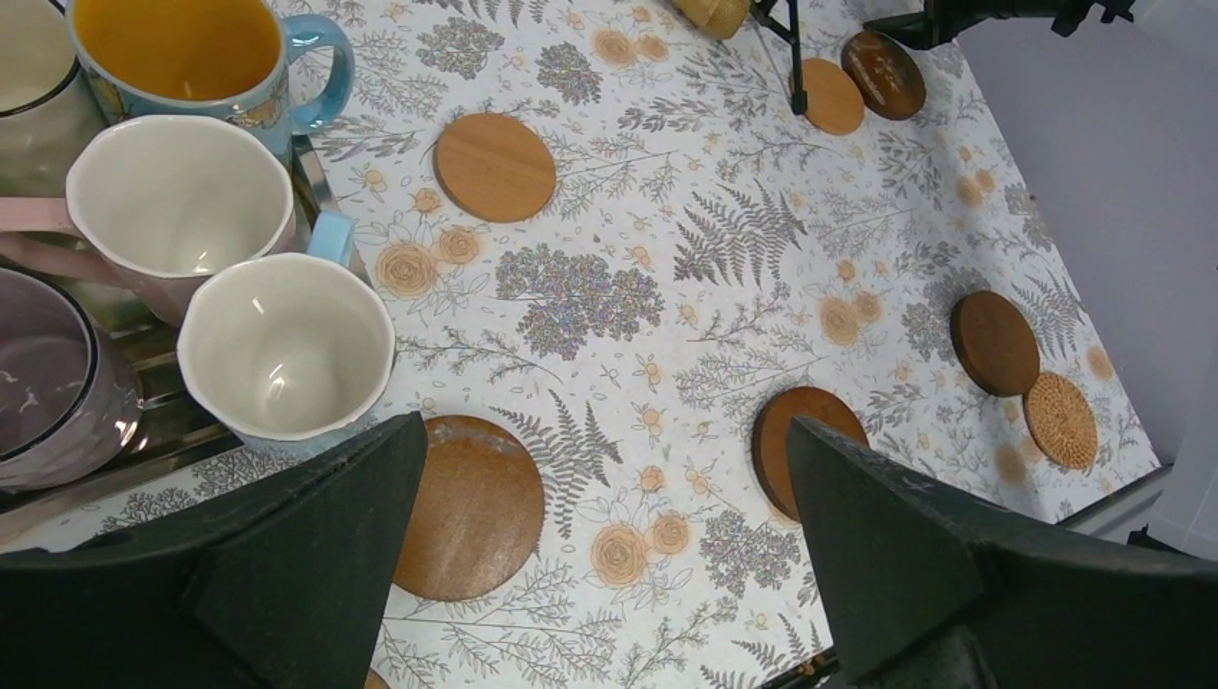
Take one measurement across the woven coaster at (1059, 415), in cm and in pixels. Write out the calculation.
Real size: about 10.0 cm
Edge pixels: (1045, 372), (1077, 469)
Apparent size = sqrt((1077 - 1045)^2 + (469 - 372)^2) = 102 px
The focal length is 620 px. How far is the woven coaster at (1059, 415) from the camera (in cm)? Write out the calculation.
Distance = focal length * real size / apparent size = 620 * 10.0 / 102 = 60.8 cm
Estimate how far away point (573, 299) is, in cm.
45.4
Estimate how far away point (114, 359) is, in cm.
28.3
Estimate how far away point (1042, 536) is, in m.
0.077
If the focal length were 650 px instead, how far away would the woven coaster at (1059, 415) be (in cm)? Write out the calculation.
Distance = focal length * real size / apparent size = 650 * 10.0 / 102 = 63.7 cm
